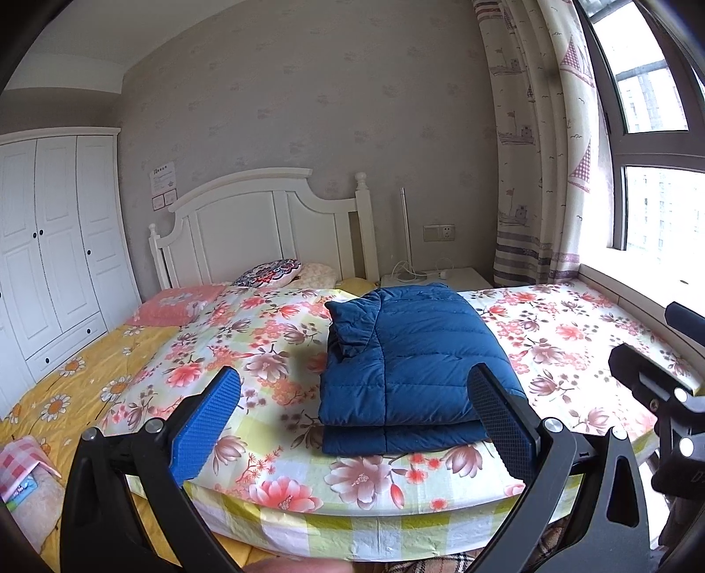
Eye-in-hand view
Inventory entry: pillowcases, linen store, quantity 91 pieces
**Question:** depth check: the floral bedspread seen at <273, 335> vs the nightstand seen at <464, 279>, which is farther
**Answer:** the nightstand

**Question:** Compute the depth of the white headboard seen at <264, 228> in camera coordinates.
**Answer:** 140.7 cm

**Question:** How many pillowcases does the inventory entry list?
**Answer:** The entry lists 91 pieces.

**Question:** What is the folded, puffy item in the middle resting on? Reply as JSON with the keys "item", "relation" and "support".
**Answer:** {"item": "folded puffy item", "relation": "on", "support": "bed"}

**Question:** What's the depth to the dark blue quilted jacket seen at <409, 366>?
**Answer:** 29.0 cm

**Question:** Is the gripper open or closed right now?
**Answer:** It is open.

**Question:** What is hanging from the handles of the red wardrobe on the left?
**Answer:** The wardrobe is white, and nothing hangs from it.

